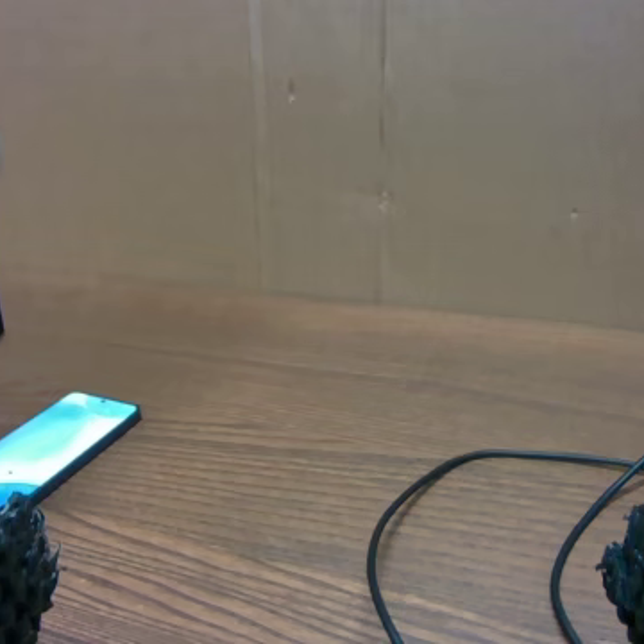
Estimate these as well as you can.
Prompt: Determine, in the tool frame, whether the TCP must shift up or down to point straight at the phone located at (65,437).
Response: down

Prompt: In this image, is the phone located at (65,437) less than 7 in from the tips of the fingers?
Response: no

